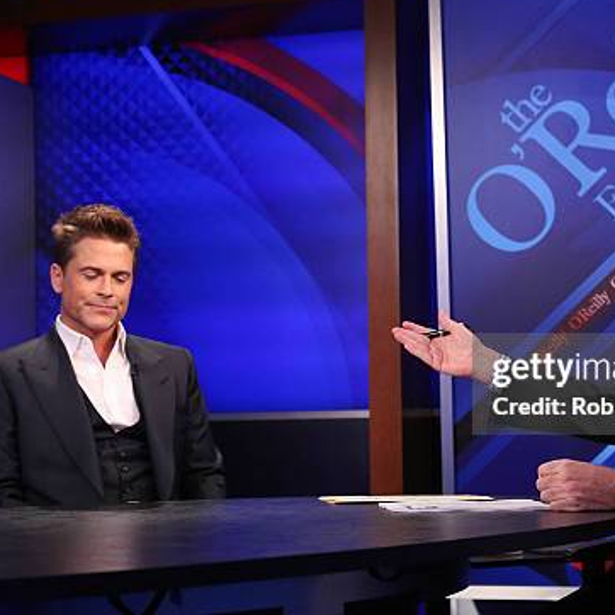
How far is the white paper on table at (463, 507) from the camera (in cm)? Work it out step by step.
Endpoints: (380, 508), (544, 504)
Real size: about 28.0 cm
Apparent size = sqrt((544 - 380)^2 + (508 - 504)^2) = 164 px
Focal length: about 1410 px
Depth = focal length * real size / apparent size = 1410 * 28.0 / 164 = 240.7 cm
